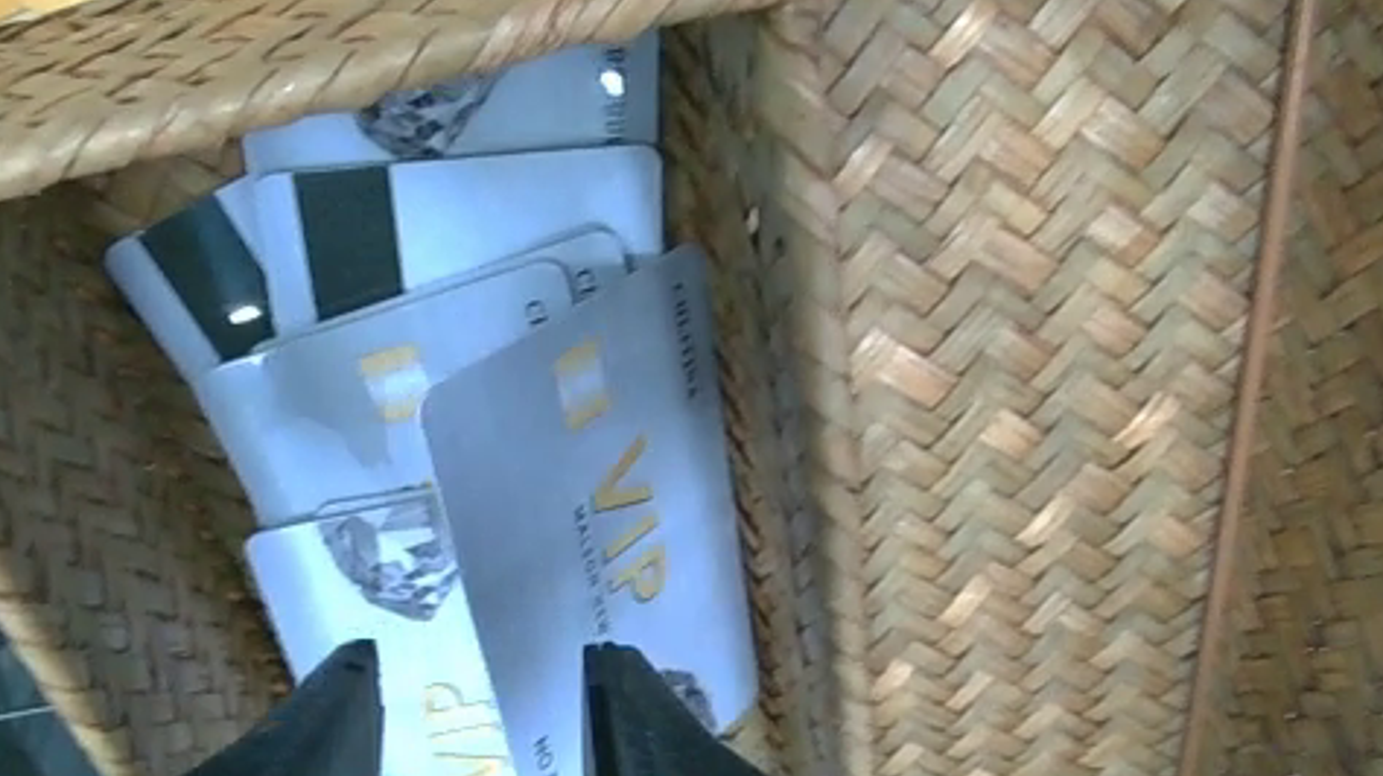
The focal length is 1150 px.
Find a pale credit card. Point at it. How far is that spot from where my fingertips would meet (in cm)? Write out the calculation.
Where the fingertips would meet: at (489, 669), depth ≈ 14.9 cm
Pale credit card: at (579, 444), depth ≈ 16.8 cm
Ahead = object depth − fingertip depth = 16.8 − 14.9 = 1.9 cm
Right of the fingertips ≈ 1.2 cm
Down from the fingertips ≈ -3.0 cm
Total distance = √(ahead² + right² + down²) = √(1.9² + 1.2² + (-3.0)²) = 3.7 cm
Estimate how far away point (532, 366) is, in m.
0.161
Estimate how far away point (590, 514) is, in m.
0.174
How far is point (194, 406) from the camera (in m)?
0.167
